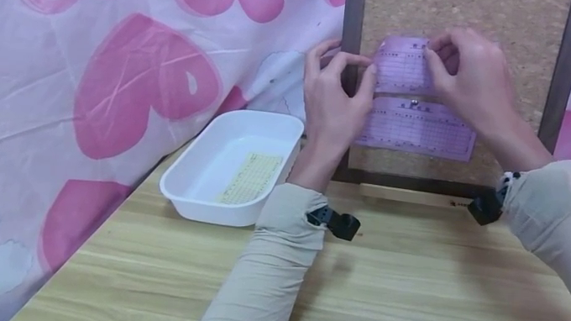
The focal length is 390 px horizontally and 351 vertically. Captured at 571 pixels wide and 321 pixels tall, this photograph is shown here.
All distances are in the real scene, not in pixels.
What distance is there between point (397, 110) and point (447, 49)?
0.112 m

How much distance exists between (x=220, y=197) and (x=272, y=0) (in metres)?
0.340

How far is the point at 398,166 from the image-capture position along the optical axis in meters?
0.539

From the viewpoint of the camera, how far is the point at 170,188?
0.599 metres

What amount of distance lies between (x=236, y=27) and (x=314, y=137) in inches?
11.05

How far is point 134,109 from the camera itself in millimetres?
633

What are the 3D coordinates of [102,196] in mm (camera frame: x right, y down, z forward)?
(-263, 54, 646)

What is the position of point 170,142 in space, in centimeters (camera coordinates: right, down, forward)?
(-19.4, -3.7, 72.5)

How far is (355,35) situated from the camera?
1.606 ft

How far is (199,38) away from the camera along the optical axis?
2.061 feet

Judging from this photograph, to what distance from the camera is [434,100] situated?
0.491m

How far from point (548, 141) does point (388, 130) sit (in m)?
0.214

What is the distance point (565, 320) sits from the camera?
432 mm

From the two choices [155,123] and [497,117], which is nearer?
[497,117]

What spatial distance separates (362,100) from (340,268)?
24.6cm

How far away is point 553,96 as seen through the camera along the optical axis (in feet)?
1.451

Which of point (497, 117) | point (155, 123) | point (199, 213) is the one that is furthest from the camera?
point (155, 123)

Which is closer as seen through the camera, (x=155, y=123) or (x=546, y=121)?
(x=546, y=121)

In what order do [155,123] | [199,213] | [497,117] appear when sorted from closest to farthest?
[497,117], [199,213], [155,123]

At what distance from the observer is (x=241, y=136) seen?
2.350 ft

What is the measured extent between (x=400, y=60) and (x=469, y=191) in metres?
0.232

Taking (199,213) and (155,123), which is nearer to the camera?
(199,213)

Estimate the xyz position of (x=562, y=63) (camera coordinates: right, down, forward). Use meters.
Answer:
(0.343, -0.131, 0.425)
